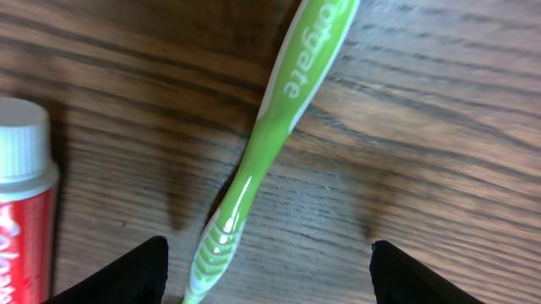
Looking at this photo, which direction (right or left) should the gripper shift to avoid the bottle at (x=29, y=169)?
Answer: Right.
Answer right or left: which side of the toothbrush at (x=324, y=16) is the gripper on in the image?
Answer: Left.
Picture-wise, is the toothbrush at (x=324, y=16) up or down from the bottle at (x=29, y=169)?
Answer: Up.
